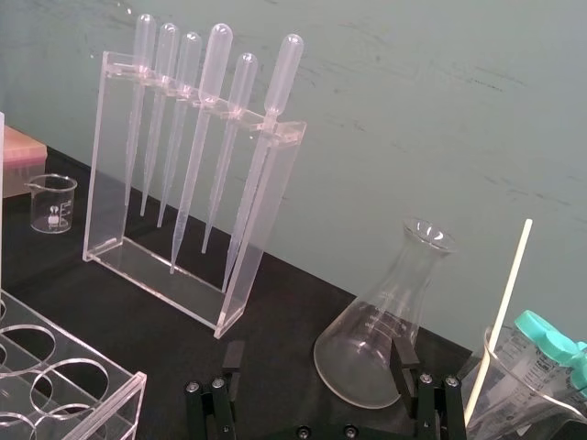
real distance pixel <1, 323> to pixel <402, 256> = 25.3cm
pixel <544, 220> z distance from camera = 57.2cm
thin cream stick (x, y) = <503, 307>
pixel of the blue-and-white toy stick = no blue-and-white toy stick in this image
